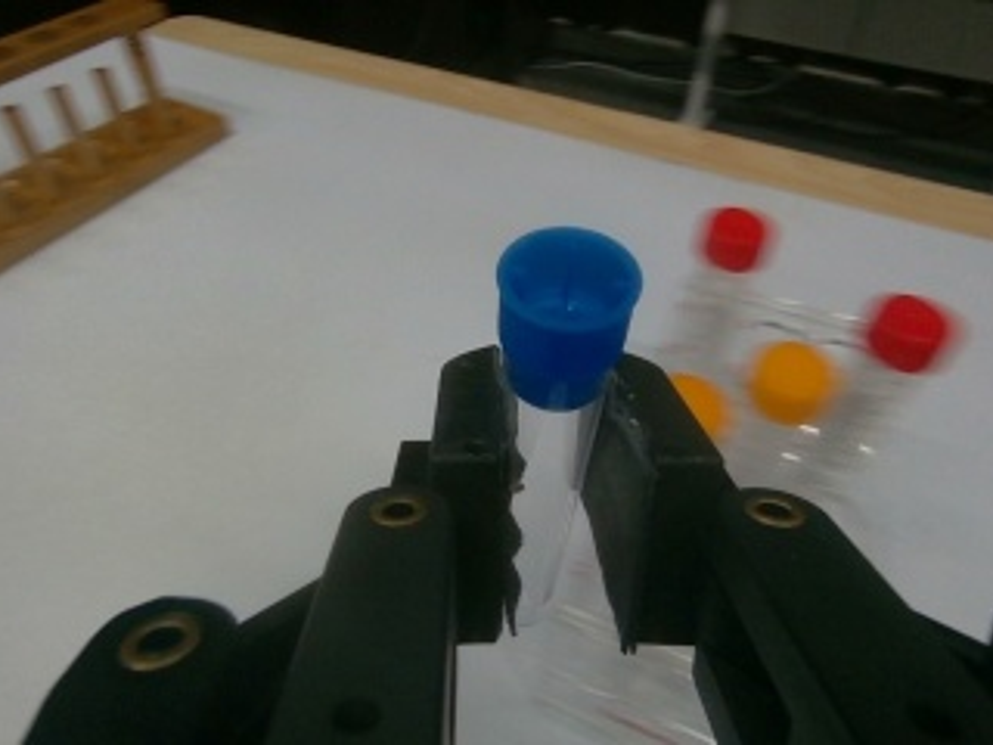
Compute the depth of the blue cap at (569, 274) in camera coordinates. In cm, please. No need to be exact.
~7 centimeters
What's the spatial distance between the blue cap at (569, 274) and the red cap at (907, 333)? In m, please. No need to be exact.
~0.14 meters
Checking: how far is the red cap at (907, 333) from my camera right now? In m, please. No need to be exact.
~0.17 meters
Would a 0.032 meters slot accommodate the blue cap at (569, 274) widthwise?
Yes
